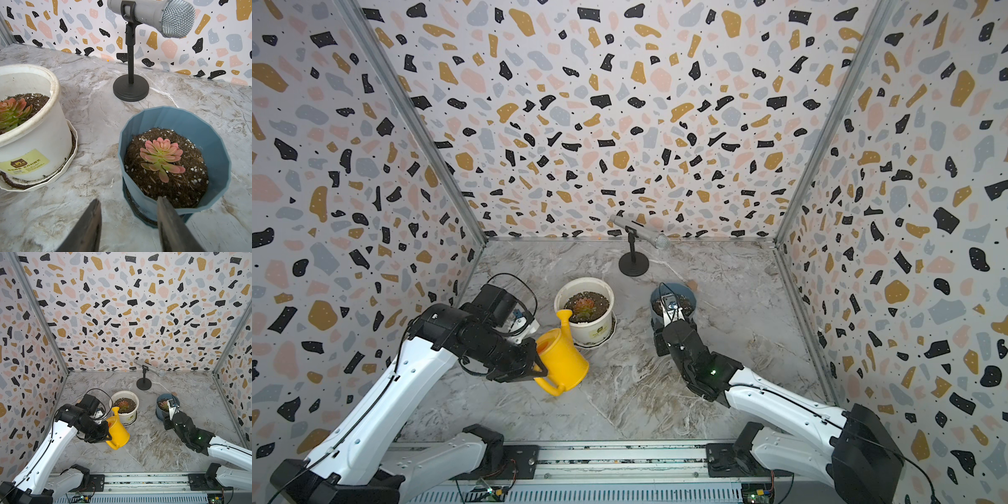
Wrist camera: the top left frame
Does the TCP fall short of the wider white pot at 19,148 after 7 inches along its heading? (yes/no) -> No.
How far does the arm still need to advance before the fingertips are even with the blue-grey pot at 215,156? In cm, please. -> Approximately 9.3 centimeters.
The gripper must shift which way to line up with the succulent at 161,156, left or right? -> Right.
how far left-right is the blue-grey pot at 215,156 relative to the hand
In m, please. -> Right 0.115 meters.
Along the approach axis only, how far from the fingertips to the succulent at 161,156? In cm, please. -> Approximately 9.7 centimeters.
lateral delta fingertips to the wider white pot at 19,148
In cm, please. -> Left 15.2 centimeters.
